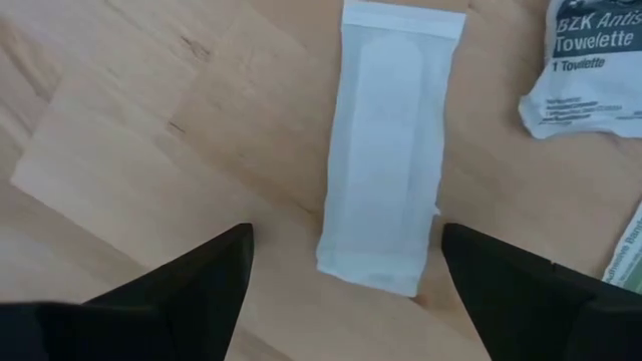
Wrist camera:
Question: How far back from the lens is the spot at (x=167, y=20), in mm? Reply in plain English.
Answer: From where the picture was taken, the spot at (x=167, y=20) is about 96 mm away.

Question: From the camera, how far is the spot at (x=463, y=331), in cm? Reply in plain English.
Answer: From where the picture was taken, the spot at (x=463, y=331) is about 12.2 cm away.

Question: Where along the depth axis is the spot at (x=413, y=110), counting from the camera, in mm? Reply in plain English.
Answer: The estimated depth of the spot at (x=413, y=110) from the camera is 101 mm.

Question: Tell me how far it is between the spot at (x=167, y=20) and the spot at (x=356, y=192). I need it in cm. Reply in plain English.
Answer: The distance separating the spot at (x=167, y=20) and the spot at (x=356, y=192) is roughly 7.8 cm.

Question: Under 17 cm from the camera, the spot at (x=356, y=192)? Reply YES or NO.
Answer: YES

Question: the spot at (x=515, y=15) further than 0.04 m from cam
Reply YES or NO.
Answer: YES

